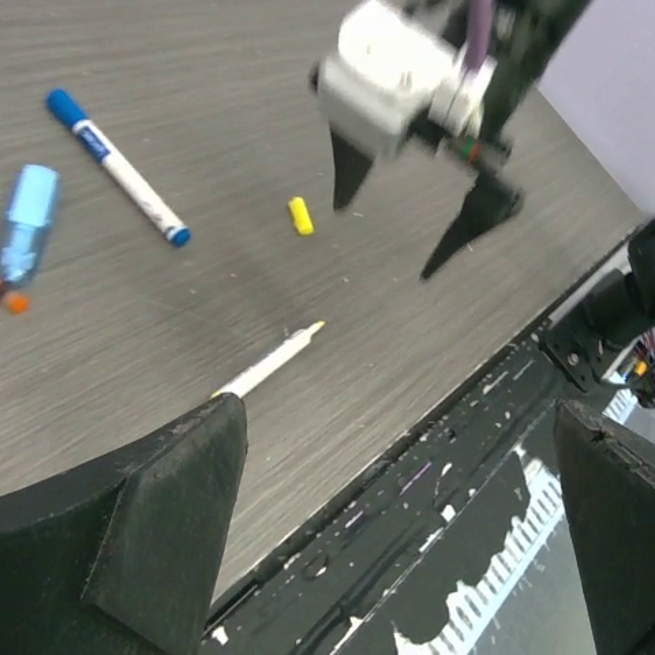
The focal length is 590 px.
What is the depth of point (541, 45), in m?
0.290
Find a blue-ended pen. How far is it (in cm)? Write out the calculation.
Pixel: (64, 108)
Endpoints: (50, 92), (187, 242)
Apparent span = √((187 − 50)² + (242 − 92)²) = 203 px
True span ≈ 14.6 cm
Depth = focal length × true span / apparent span = 590 × 14.6 / 203 = 42.4 cm
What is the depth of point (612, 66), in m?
0.796
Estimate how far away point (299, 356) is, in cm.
43.7
